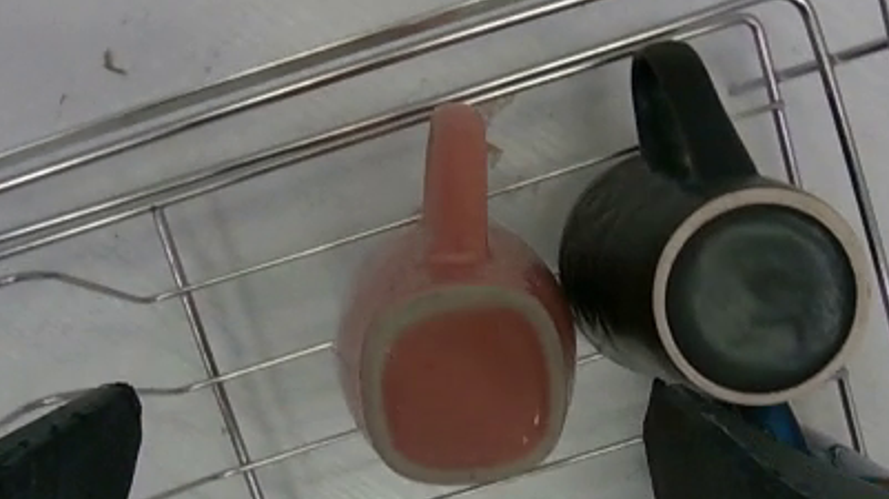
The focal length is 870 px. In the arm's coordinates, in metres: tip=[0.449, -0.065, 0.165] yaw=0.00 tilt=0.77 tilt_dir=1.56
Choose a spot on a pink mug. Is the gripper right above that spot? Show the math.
Pink mug: at (457, 327)
Where the gripper would land: (386, 410)
Error right in the picture ≈ 0.015 m
Error up in the picture ≈ 0.018 m
Picture right, in the arm's axes = (cos(yaw), sin(yaw)) = (cos(0.00), sin(0.00)) = (1.000, 0.000)
Picture up, in the arm's axes = (-sin(yaw), cos(yaw)) = (0.000, 1.000)
Move = error right × picture right + error up × picture up = 0.015 × (1.000, 0.000) + 0.018 × (0.000, 1.000) = (0.015, 0.018) m
Goal = tip + move = (0.449, -0.065) + (0.015, 0.018) = (0.464, -0.047) m
Length of the move = √(0.015² + 0.018²) = 0.023 m
Lined up (within 0.02 m)? 0.023 ≥ 0.02, so no
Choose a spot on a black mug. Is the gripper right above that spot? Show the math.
Black mug: at (710, 276)
Where the gripper would land: (386, 410)
Error right in the picture ≈ 0.071 m
Error up in the picture ≈ 0.029 m
Picture right, in the arm's axes = (cos(yaw), sin(yaw)) = (cos(0.00), sin(0.00)) = (1.000, 0.000)
Picture up, in the arm's axes = (-sin(yaw), cos(yaw)) = (0.000, 1.000)
Move = error right × picture right + error up × picture up = 0.071 × (1.000, 0.000) + 0.029 × (0.000, 1.000) = (0.071, 0.029) m
Goal = tip + move = (0.449, -0.065) + (0.071, 0.029) = (0.520, -0.036) m
Length of the move = √(0.071² + 0.029²) = 0.077 m
Lined up (within 0.02 m)? 0.077 ≥ 0.02, so no
